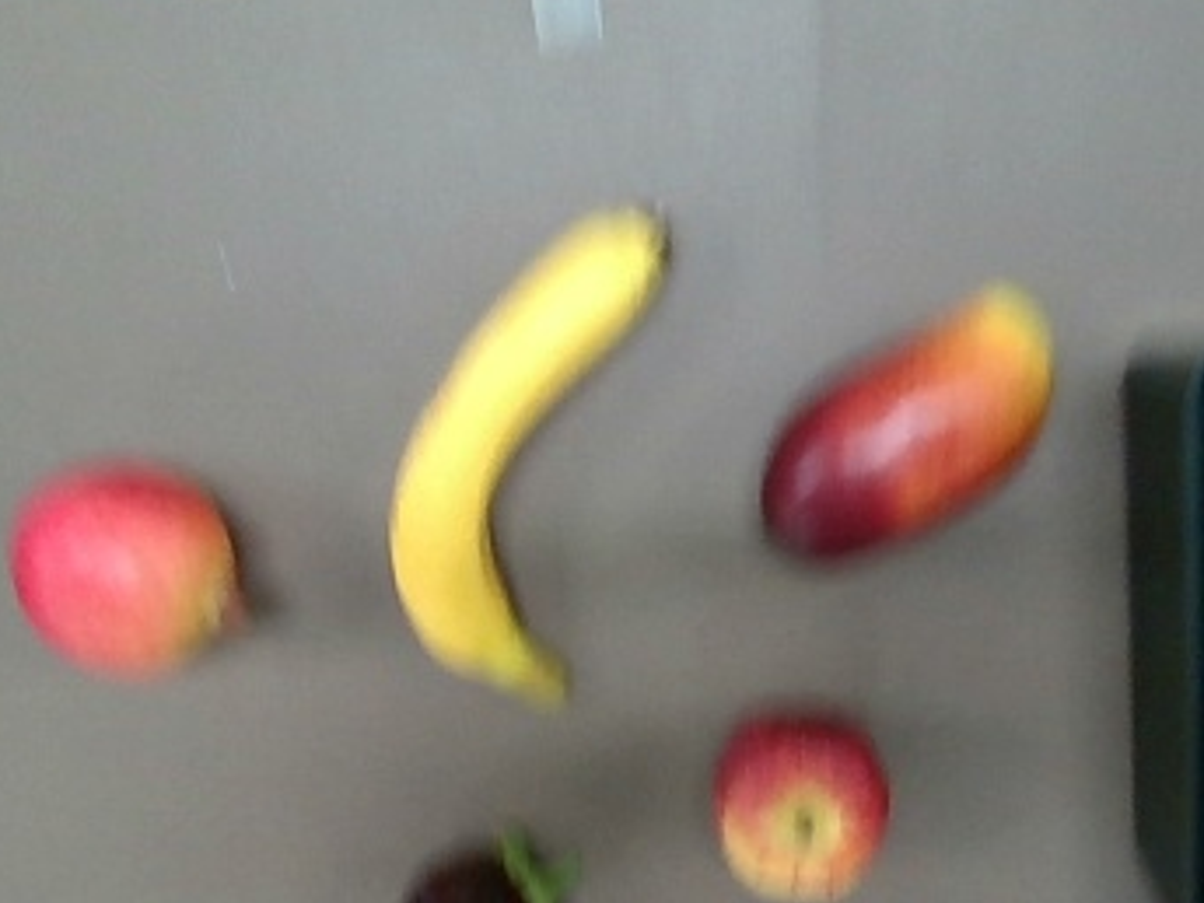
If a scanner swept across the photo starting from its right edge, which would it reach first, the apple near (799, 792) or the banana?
The apple.
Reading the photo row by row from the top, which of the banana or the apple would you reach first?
The banana.
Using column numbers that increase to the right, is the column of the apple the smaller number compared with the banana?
No.
